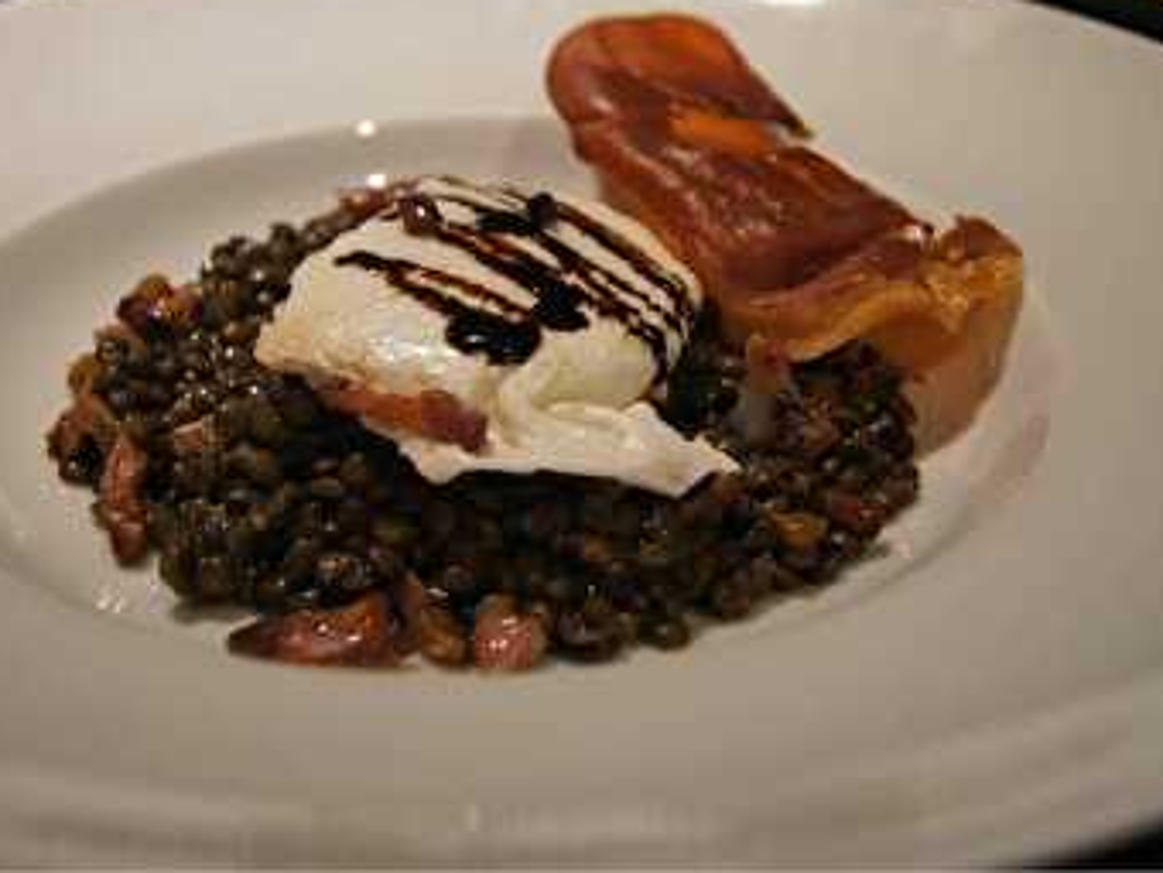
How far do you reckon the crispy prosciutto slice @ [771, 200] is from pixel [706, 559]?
7.8 cm
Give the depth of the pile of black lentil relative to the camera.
33.9 cm
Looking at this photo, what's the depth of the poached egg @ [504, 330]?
35.7 cm
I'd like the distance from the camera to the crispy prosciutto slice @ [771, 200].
39.3 cm
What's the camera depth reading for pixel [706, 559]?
34.1 cm
